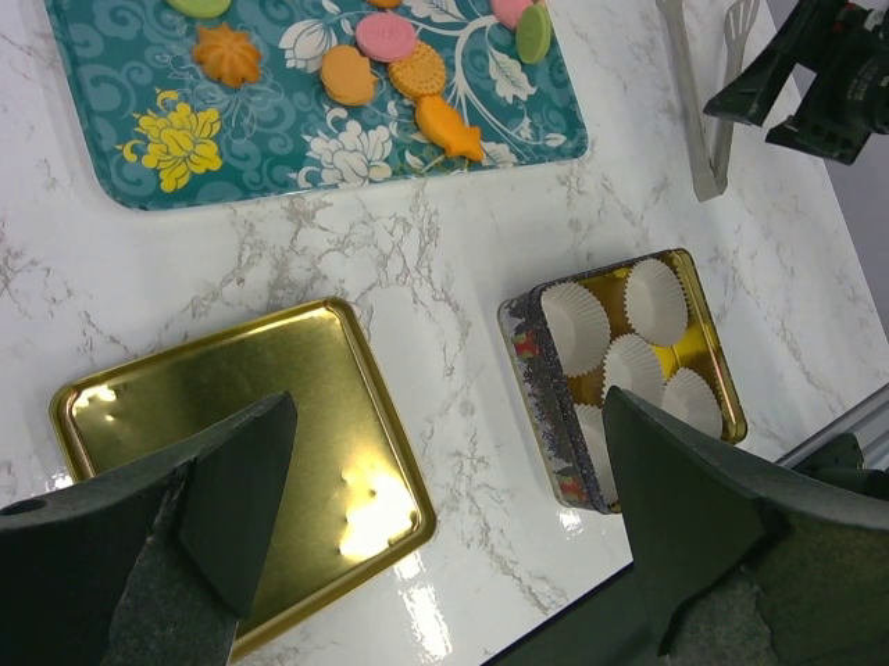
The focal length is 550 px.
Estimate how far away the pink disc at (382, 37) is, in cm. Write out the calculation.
True size: about 4.5 cm
Edge pixels: (356, 37), (416, 37)
Apparent size = 416 - 356 = 60 px
Distance = focal length * true size / apparent size = 550 * 4.5 / 60 = 41.2 cm
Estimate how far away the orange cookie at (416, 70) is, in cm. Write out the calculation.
True size: about 3.5 cm
Edge pixels: (406, 58), (436, 94)
Apparent size = sqrt((436 - 406)^2 + (94 - 58)^2) = 47 px
Distance = focal length * true size / apparent size = 550 * 3.5 / 47 = 41.0 cm
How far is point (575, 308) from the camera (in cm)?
42.4
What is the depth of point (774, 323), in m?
0.58
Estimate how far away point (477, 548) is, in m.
0.39
